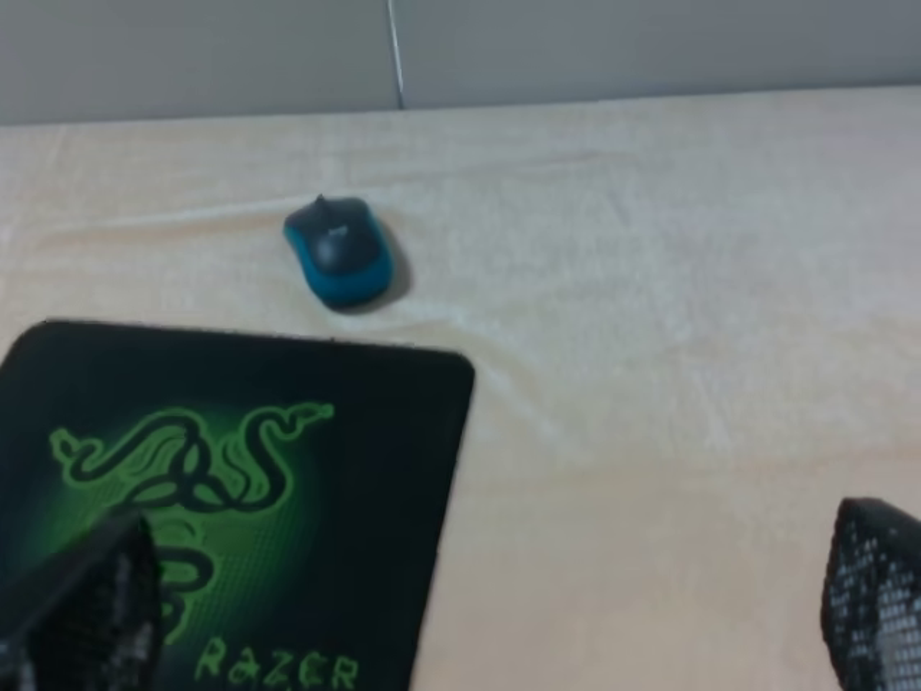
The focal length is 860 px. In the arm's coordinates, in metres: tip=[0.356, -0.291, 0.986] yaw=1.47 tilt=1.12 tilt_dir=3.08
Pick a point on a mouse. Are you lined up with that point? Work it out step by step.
Mouse: at (336, 249)
Spot straight below the gripper: below the picture
Error right in the picture ≈ -0.095 m
Error up in the picture ≈ 0.328 m
Picture right, in the arm's axes = (cos(yaw), sin(yaw)) = (cos(1.47), sin(1.47)) = (0.101, 0.995)
Picture up, in the arm's axes = (-sin(yaw), cos(yaw)) = (-0.995, 0.101)
Move = error right · picture right + error up · picture up = -0.095 · (0.101, 0.995) + 0.328 · (-0.995, 0.101) = (-0.336, -0.061) m
Goal = tip + move = (0.356, -0.291) + (-0.336, -0.061) = (0.020, -0.352) m
Length of the move = √((-0.336)² + (-0.061)²) = 0.341 m
Lined up (within 0.02 m)? 0.341 ≥ 0.02, so no
